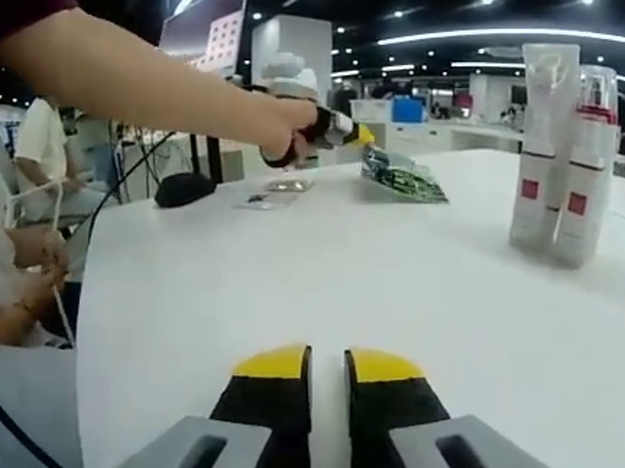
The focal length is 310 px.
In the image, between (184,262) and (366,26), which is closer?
(184,262)

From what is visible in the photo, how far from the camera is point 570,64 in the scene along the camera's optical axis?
160mm

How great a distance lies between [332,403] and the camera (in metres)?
0.113

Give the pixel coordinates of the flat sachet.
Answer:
(405, 175)

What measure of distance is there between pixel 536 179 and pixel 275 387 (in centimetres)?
24.0

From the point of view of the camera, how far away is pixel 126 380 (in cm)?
11.5

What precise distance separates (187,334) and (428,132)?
2827 millimetres

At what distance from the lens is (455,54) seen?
14.458 feet

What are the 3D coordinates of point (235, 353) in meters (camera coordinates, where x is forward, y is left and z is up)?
(0.144, 0.040, -0.061)

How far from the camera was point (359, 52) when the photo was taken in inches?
194.14

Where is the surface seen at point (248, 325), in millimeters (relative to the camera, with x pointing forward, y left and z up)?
(165, 36, -52)

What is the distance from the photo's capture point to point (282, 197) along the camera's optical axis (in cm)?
39.5

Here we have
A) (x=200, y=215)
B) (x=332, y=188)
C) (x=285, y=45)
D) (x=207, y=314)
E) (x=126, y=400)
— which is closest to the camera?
(x=126, y=400)

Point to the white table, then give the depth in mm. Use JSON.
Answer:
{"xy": [439, 295], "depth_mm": 187}

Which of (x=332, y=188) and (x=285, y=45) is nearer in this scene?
(x=332, y=188)

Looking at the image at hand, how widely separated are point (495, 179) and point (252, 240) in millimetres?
501

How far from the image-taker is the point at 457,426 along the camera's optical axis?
0.063 meters

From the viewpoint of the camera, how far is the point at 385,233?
0.287m

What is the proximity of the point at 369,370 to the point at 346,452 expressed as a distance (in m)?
0.035
